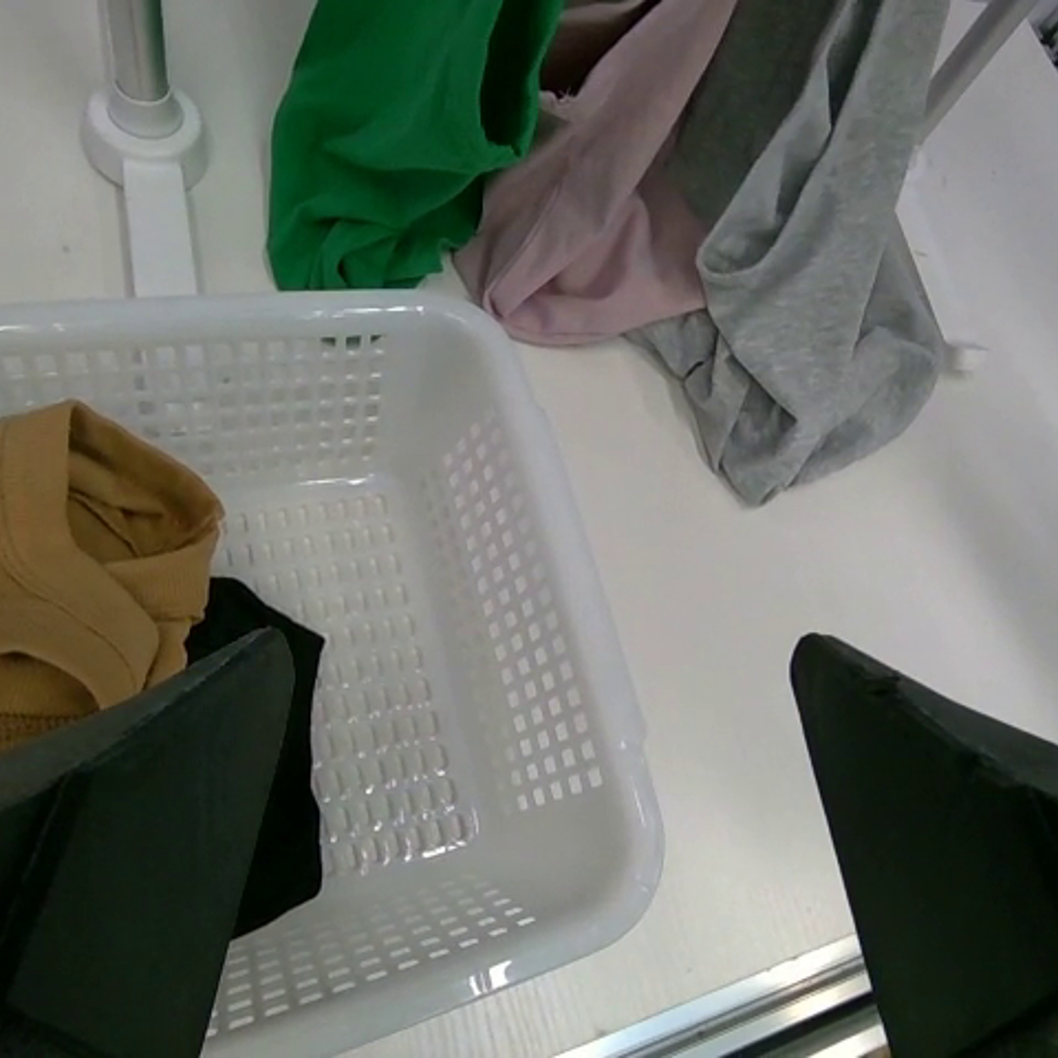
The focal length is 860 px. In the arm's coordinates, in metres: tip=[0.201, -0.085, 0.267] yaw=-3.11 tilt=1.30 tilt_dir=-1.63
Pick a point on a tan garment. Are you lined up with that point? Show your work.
Tan garment: pixel (34, 549)
Spot straight below the gripper: (374, 808)
Offset right in the image ≈ -0.122 m
Offset up in the image ≈ 0.059 m
Image right, in the arm's axes = (cos(yaw), sin(yaw)) = (cos(-3.11), sin(-3.11)) = (-1.000, -0.032)
Image up, in the arm's axes = (-sin(yaw), cos(yaw)) = (0.032, -1.000)
Move = offset right * image right + offset up * image up = -0.122 * (-1.000, -0.032) + 0.059 * (0.032, -1.000) = (0.124, -0.055) m
Goal = tip + move = (0.201, -0.085) + (0.124, -0.055) = (0.325, -0.140) m
Distance to move = sqrt(0.124^2 + (-0.055)^2) = 0.136 m
Lined up (within 0.02 m)? 0.136 >= 0.02, so no
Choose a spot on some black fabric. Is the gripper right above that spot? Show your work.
Black fabric: pixel (283, 880)
Spot straight below the gripper: (374, 808)
Offset right in the image ≈ -0.035 m
Offset up in the image ≈ -0.031 m
Image right, in the arm's axes = (cos(yaw), sin(yaw)) = (cos(-3.11), sin(-3.11)) = (-1.000, -0.032)
Image up, in the arm's axes = (-sin(yaw), cos(yaw)) = (0.032, -1.000)
Move = offset right * image right + offset up * image up = -0.035 * (-1.000, -0.032) + (-0.031) * (0.032, -1.000) = (0.034, 0.032) m
Goal = tip + move = (0.201, -0.085) + (0.034, 0.032) = (0.235, -0.053) m
Distance to move = sqrt(0.034^2 + 0.032^2) = 0.047 m
Lined up (within 0.02 m)? 0.047 >= 0.02, so no
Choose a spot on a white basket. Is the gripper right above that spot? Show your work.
White basket: pixel (366, 430)
Spot straight below the gripper: (374, 808)
Offset right in the image ≈ -0.023 m
Offset up in the image ≈ 0.166 m
Image right, in the arm's axes = (cos(yaw), sin(yaw)) = (cos(-3.11), sin(-3.11)) = (-1.000, -0.032)
Image up, in the arm's axes = (-sin(yaw), cos(yaw)) = (0.032, -1.000)
Move = offset right * image right + offset up * image up = -0.023 * (-1.000, -0.032) + 0.166 * (0.032, -1.000) = (0.028, -0.165) m
Goal = tip + move = (0.201, -0.085) + (0.028, -0.165) = (0.229, -0.250) m
Distance to move = sqrt(0.028^2 + (-0.165)^2) = 0.167 m
Lined up (within 0.02 m)? 0.167 >= 0.02, so no
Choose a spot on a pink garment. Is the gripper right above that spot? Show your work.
Pink garment: pixel (583, 254)
Spot straight below the gripper: (374, 808)
Offset right in the image ≈ 0.081 m
Offset up in the image ≈ 0.292 m
Image right, in the arm's axes = (cos(yaw), sin(yaw)) = (cos(-3.11), sin(-3.11)) = (-1.000, -0.032)
Image up, in the arm's axes = (-sin(yaw), cos(yaw)) = (0.032, -1.000)
Move = offset right * image right + offset up * image up = 0.081 * (-1.000, -0.032) + 0.292 * (0.032, -1.000) = (-0.072, -0.295) m
Goal = tip + move = (0.201, -0.085) + (-0.072, -0.295) = (0.129, -0.380) m
Distance to move = sqrt((-0.072)^2 + (-0.295)^2) = 0.304 m
Lined up (within 0.02 m)? 0.304 >= 0.02, so no
